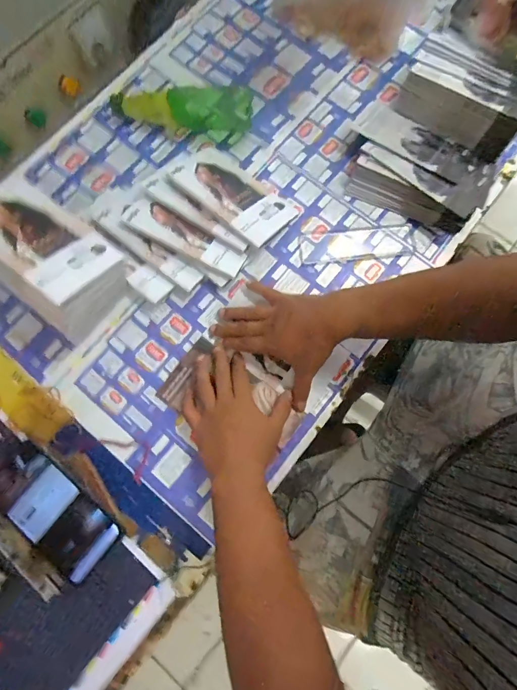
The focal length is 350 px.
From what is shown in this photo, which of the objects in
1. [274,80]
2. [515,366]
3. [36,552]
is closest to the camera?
[36,552]

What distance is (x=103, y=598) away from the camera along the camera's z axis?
0.419 m

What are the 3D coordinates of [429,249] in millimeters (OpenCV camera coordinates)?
(252, -141, 520)

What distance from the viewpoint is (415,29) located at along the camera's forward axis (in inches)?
23.86

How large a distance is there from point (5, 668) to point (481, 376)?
0.659 metres

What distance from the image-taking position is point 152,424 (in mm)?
463

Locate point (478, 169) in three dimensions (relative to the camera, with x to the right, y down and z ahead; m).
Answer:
(0.325, -0.259, 0.523)

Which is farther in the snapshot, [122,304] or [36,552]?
[122,304]

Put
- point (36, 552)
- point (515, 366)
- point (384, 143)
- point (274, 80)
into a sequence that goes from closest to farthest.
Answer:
point (36, 552) → point (515, 366) → point (384, 143) → point (274, 80)

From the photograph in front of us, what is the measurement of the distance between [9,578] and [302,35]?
91.7 centimetres

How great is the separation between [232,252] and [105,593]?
45.5 cm

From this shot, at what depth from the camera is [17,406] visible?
46.2 centimetres

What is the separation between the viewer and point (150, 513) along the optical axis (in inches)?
17.20

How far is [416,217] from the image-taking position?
1.714 feet

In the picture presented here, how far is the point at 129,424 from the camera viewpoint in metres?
0.463

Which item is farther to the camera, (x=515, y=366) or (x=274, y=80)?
(x=274, y=80)

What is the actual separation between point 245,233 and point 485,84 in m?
0.425

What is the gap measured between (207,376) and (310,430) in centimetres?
15.2

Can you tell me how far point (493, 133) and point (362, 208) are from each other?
21.3 centimetres

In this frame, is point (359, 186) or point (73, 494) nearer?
point (73, 494)

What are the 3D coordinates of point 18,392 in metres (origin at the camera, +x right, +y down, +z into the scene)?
(-0.317, 0.063, 0.468)

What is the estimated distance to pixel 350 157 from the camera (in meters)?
0.544

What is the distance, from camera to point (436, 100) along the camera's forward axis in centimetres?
52.3
